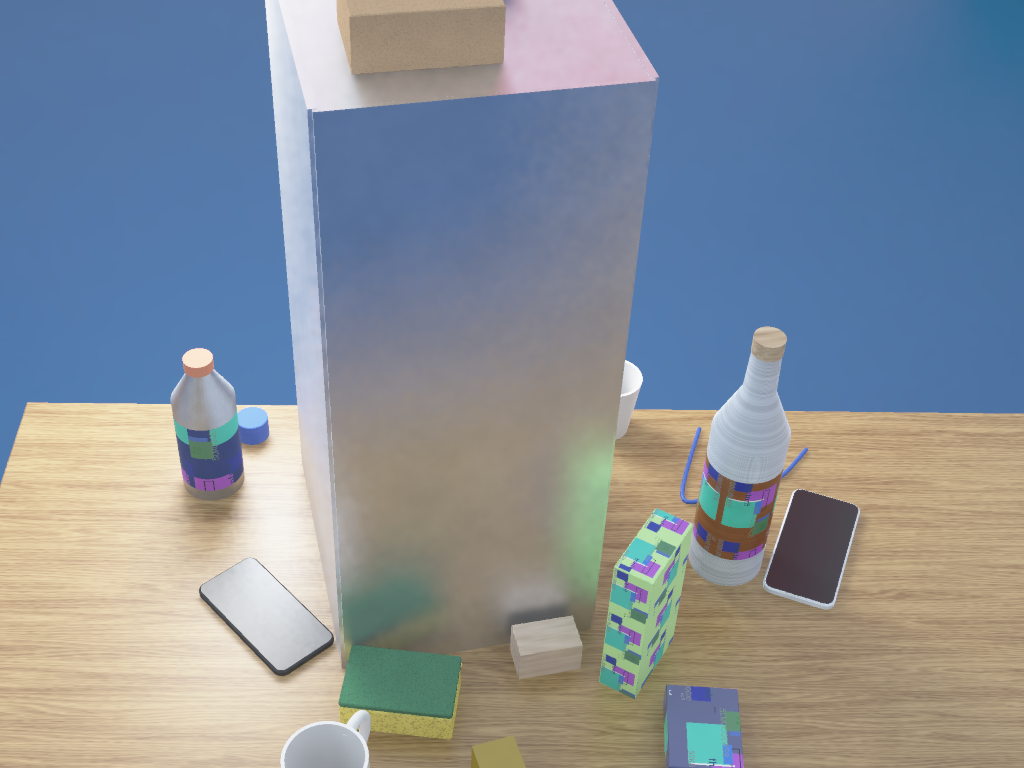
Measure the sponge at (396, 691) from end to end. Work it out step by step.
Actual size ≈ 10.5 cm
Opposite edges: (342, 685), (457, 698)
Size in the image = sqrt((457 - 342)^2 + (698 - 685)^2) = 116 px
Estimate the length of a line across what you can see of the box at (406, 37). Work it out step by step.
Actual size ≈ 11.4 cm
Opposite edges: (342, 37), (504, 37)
Size in the image = 504 - 342 = 162 px
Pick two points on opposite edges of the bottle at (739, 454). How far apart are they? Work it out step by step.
Actual size ≈ 7.4 cm
Opposite edges: (707, 448), (784, 463)
Size in the image = sqrt((784 - 707)^2 + (463 - 448)^2) = 78 px
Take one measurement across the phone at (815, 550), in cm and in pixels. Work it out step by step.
Actual size ≈ 7.3 cm
Opposite edges: (777, 539), (846, 559)
Size in the image = sqrt((846 - 777)^2 + (559 - 539)^2) = 72 px
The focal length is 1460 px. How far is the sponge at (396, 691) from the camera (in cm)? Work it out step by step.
Depth = focal length * actual size / size in the image = 1460 * 10.5 / 116 = 132.2 cm
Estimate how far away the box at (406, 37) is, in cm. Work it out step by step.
Depth = focal length * actual size / size in the image = 1460 * 11.4 / 162 = 102.7 cm
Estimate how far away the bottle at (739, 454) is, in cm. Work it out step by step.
Depth = focal length * actual size / size in the image = 1460 * 7.4 / 78 = 138.5 cm
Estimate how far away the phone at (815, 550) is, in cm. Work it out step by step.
Depth = focal length * actual size / size in the image = 1460 * 7.3 / 72 = 148.0 cm
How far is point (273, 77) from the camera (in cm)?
125.5
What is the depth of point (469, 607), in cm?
137.5
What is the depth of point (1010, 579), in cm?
151.4
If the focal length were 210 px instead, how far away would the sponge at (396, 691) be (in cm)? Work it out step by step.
Depth = focal length * actual size / size in the image = 210 * 10.5 / 116 = 19.0 cm
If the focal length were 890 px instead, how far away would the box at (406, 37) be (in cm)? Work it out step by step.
Depth = focal length * actual size / size in the image = 890 * 11.4 / 162 = 62.6 cm
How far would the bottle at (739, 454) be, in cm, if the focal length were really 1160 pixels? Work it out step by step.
Depth = focal length * actual size / size in the image = 1160 * 7.4 / 78 = 110.1 cm
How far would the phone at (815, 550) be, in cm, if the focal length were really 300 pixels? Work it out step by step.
Depth = focal length * actual size / size in the image = 300 * 7.3 / 72 = 30.4 cm
